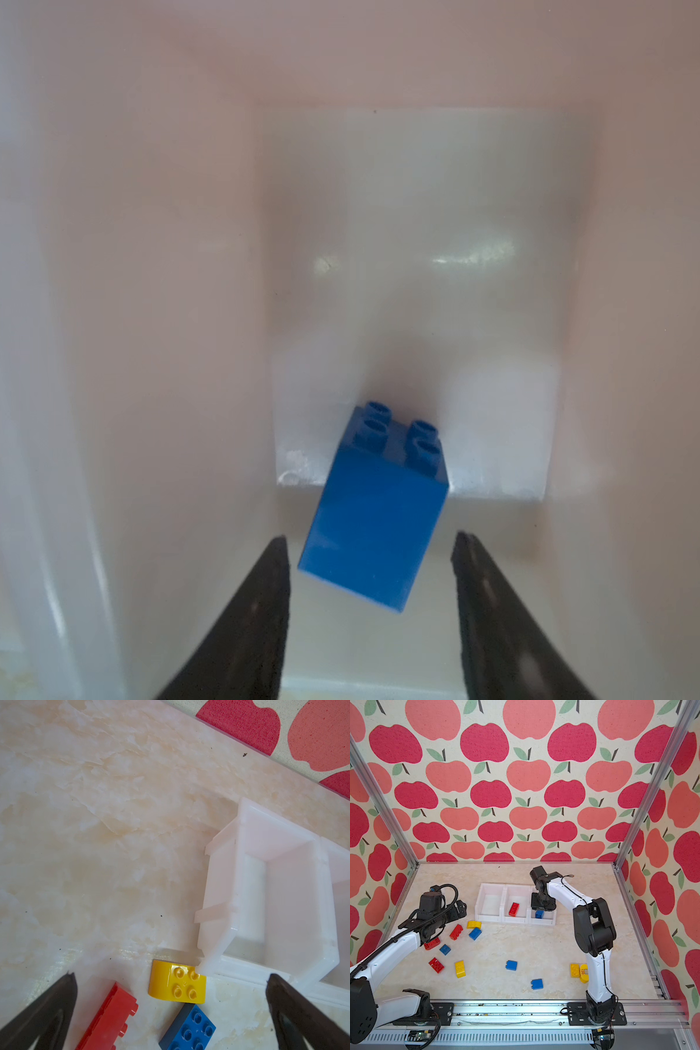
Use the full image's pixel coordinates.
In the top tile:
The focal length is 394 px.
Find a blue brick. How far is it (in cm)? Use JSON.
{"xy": [374, 509], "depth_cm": 10.9}
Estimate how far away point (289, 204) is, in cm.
12.2
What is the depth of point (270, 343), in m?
0.134
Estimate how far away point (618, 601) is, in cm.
9.3
